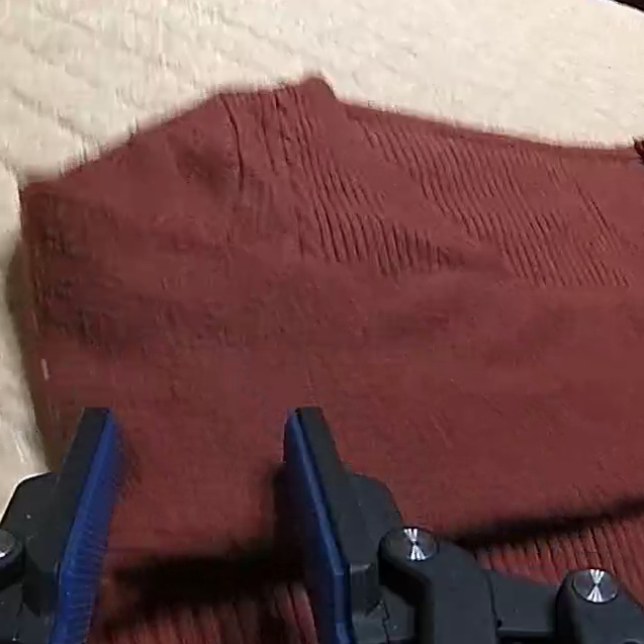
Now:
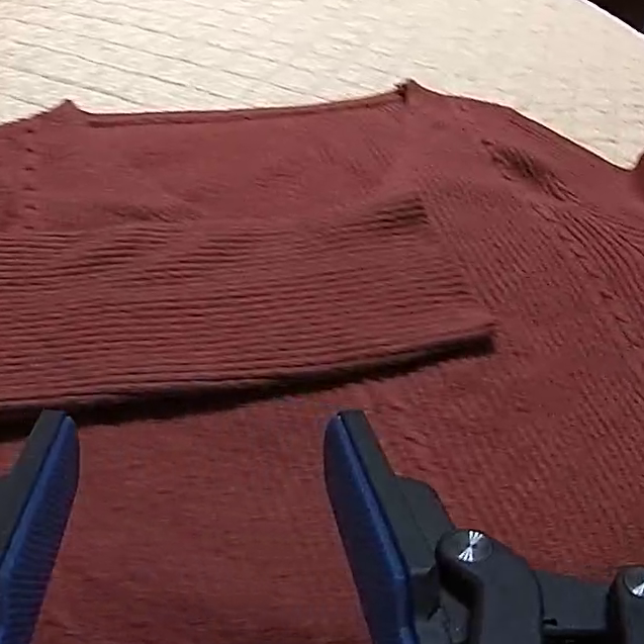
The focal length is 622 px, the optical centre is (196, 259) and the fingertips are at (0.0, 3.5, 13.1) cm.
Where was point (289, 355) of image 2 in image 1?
[631, 473]
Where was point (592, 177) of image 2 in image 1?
out of view
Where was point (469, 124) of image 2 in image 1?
out of view
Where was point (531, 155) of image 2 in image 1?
out of view
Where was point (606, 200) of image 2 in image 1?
out of view
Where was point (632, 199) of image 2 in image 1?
out of view
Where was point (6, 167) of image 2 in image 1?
[257, 153]
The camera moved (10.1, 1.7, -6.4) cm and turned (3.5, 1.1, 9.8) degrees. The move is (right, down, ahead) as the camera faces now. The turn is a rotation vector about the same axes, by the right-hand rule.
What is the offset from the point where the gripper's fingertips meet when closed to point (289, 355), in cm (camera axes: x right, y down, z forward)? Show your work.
In image 1: (631, 473)
Lens distortion: too large to triangulate
Estimated depth ≈ 20.8 cm
Right of the camera = (x - centre x) · depth / focal length = (289 - 196) · 20.8 / 622 = 3.1 cm
Down from the camera = (y - centre y) · depth / focal length = (355 - 259) · 20.8 / 622 = 3.2 cm
From the fingertips = (right, down, depth) - fingertips = (3.1, 3.2, 20.8) - (0.0, 3.5, 13.1) = (3.1, -0.3, 7.7) cm
Between the fingers? no
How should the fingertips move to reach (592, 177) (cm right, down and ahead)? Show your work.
In image 1: out of view, so can't triangulate
Estimated depth ≈ 28.0 cm
Right of the camera ≈ 21.1 cm
Down from the camera ≈ -4.4 cm
From the fingertips = (right, down, depth) - fingertips = (21.1, -4.4, 28.0) - (0.0, 3.5, 13.1) = (21.1, -7.9, 14.9) cm
Between the fingers? no
